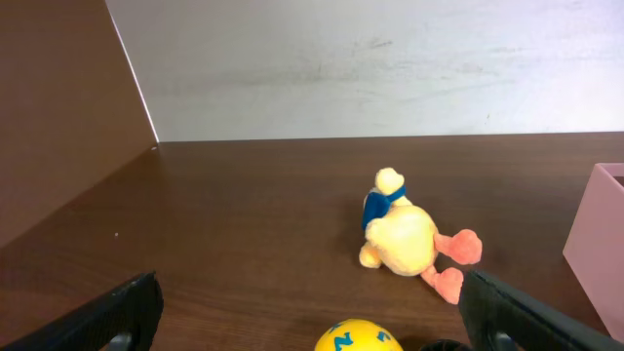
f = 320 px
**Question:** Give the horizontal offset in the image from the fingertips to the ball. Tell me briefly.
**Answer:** The side-to-side move that centers the gripper on the ball is 0.028 meters right.

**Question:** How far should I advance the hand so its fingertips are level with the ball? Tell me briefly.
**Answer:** The remaining forward travel before the fingers are even with the ball is 0.064 meters.

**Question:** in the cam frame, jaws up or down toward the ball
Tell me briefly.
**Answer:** In the gripper's camera frame, the direction toward the ball is down.

